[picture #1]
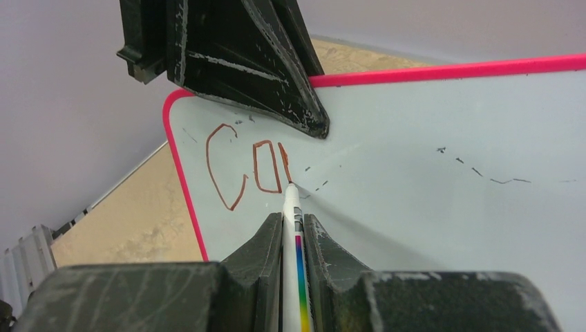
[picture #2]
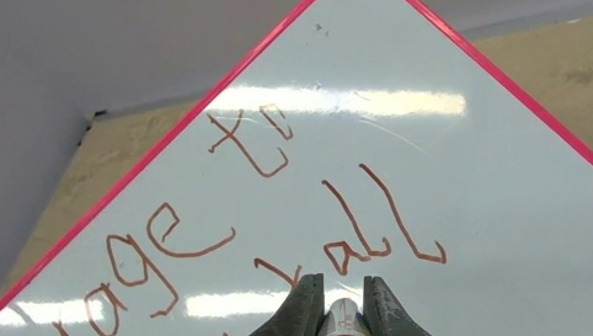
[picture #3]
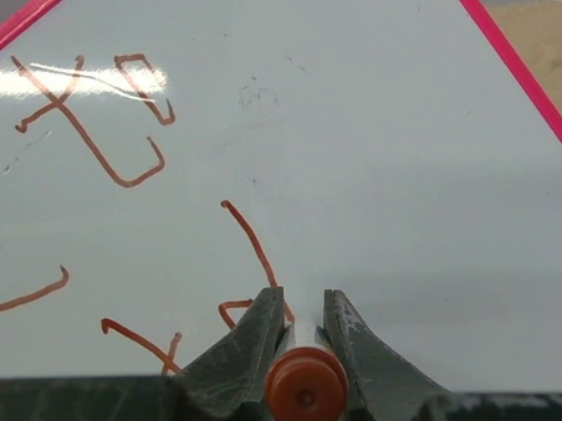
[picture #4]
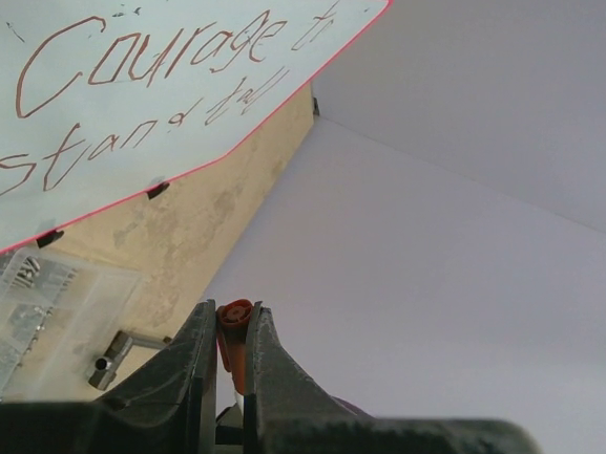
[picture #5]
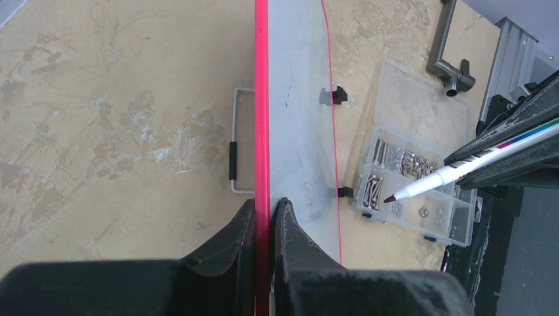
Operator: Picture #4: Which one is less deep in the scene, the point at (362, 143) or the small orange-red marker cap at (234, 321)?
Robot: the small orange-red marker cap at (234, 321)
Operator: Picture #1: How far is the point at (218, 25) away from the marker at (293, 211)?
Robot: 9.3cm
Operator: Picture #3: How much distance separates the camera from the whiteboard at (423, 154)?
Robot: 16.3cm
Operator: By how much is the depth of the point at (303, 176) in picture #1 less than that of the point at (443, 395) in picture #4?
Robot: 62.5cm
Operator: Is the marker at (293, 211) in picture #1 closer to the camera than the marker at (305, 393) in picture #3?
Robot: no
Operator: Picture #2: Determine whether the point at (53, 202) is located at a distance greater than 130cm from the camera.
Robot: no
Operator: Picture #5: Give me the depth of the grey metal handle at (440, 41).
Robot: 51.8cm
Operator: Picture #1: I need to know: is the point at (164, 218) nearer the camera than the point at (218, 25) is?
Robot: no
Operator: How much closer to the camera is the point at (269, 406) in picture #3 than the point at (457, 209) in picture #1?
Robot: 7.3cm
